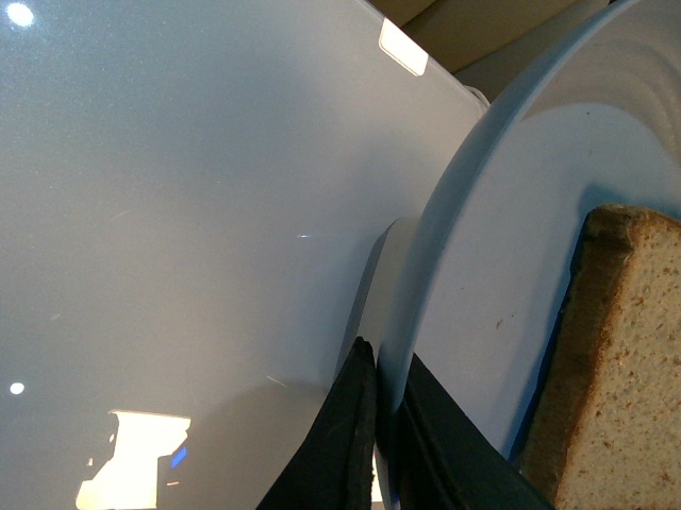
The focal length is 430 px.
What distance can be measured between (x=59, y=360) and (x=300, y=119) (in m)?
0.309

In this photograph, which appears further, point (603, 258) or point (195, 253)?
point (195, 253)

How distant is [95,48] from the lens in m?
0.336

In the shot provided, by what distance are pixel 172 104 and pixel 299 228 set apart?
0.539 ft

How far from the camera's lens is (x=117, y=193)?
0.347 meters

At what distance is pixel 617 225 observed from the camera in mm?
140

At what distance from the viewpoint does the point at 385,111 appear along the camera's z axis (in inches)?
20.13

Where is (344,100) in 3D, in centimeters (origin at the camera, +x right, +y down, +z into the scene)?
(0.5, -18.1, 47.7)

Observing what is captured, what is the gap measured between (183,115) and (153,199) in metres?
0.081

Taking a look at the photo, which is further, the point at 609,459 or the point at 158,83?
the point at 158,83

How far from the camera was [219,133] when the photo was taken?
15.58 inches

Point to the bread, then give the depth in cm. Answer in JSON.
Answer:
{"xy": [617, 362], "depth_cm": 13.2}

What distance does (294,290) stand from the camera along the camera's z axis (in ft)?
1.437

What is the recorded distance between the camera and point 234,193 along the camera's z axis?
404 mm

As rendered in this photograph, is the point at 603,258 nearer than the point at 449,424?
No

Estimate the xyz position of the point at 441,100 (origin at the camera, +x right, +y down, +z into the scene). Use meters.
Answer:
(0.135, -0.215, 0.566)

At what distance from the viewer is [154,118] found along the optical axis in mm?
363

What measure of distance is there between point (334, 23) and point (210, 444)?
45.5 centimetres
